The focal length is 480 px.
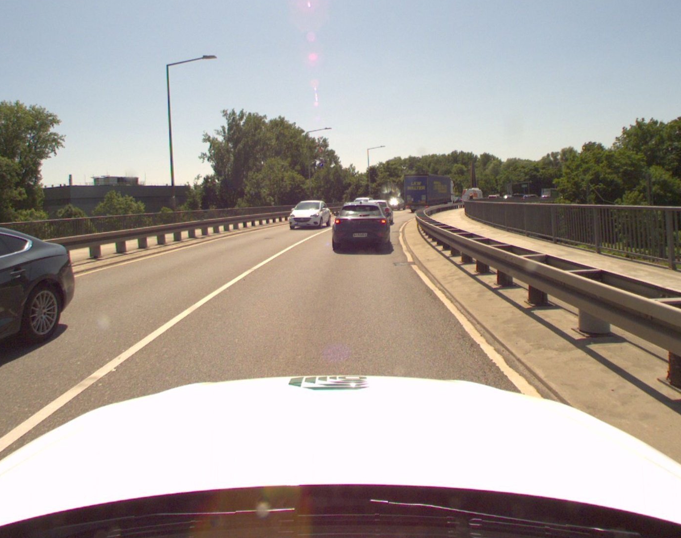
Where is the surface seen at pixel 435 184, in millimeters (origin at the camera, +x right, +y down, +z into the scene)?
(10457, -9290, 52649)

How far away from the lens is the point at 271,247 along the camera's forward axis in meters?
15.6

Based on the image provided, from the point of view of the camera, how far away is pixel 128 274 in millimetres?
10149

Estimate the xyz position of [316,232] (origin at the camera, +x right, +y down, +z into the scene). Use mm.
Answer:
(-1187, -1698, 22041)

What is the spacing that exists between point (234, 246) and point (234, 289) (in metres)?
8.06

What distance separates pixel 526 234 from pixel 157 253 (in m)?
11.2

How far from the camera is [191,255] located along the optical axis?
44.5ft

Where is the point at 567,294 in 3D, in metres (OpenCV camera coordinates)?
(2.08, 0.21, 4.59)

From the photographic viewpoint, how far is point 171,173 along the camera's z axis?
2348 cm

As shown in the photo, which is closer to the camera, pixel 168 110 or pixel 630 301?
pixel 630 301

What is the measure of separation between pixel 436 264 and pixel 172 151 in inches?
701

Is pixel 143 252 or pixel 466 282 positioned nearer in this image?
pixel 466 282

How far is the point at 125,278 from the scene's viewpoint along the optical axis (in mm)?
9517

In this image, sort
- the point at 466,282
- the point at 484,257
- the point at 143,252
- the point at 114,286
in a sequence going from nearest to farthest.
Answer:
the point at 484,257 < the point at 466,282 < the point at 114,286 < the point at 143,252

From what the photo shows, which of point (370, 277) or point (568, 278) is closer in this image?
point (568, 278)

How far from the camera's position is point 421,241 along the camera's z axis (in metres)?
15.7

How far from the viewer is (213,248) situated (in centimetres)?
1551

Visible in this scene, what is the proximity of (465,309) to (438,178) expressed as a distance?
163ft

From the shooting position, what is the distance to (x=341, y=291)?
795 centimetres

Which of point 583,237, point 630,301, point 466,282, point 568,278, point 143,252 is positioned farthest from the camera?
point 143,252

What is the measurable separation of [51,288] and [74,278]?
363mm

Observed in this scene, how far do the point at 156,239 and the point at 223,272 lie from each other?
9777mm

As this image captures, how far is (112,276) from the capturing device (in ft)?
32.7
